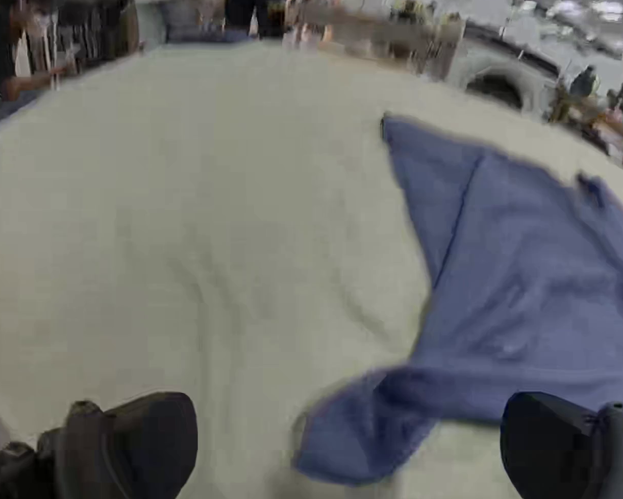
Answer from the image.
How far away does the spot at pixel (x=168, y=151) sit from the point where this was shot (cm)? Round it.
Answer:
28 cm
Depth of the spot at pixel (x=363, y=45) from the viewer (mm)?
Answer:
1638 mm
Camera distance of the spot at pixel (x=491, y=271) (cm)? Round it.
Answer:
23 cm
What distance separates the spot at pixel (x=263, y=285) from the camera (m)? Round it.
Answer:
0.20 m
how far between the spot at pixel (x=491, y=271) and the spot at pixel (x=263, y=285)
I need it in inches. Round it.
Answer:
8 in
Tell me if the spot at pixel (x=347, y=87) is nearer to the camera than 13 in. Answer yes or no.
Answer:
no
